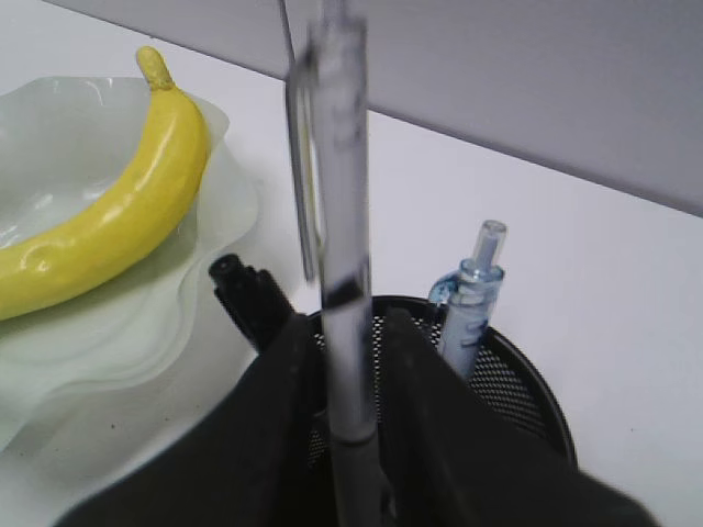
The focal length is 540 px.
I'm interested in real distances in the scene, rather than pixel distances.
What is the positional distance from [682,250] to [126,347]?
0.269 metres

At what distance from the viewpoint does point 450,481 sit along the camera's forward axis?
63 mm

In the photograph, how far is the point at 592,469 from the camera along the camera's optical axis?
0.207m

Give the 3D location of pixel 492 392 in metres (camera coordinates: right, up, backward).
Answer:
(0.038, -0.040, -0.147)

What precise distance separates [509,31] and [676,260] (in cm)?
14.0

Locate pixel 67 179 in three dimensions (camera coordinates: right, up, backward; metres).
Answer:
(-0.172, 0.039, -0.327)

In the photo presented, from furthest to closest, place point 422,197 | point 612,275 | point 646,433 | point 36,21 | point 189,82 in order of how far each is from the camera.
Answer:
1. point 36,21
2. point 189,82
3. point 422,197
4. point 612,275
5. point 646,433

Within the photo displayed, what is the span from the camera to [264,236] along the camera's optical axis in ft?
0.983

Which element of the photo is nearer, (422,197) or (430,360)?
(430,360)

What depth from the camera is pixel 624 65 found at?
0.257 meters

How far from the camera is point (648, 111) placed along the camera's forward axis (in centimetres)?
26.7

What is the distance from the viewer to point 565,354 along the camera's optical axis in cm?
23.7

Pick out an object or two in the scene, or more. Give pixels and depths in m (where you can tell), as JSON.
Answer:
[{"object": "black pen", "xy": [247, 287], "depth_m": 0.127}, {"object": "blue pen", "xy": [469, 298]}, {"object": "clear pen", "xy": [342, 166]}]

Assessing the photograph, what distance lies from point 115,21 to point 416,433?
48.2cm

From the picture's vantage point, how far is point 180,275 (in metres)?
0.280

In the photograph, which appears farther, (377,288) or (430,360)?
(377,288)

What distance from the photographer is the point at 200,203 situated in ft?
0.919

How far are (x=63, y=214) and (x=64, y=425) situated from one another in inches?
5.68
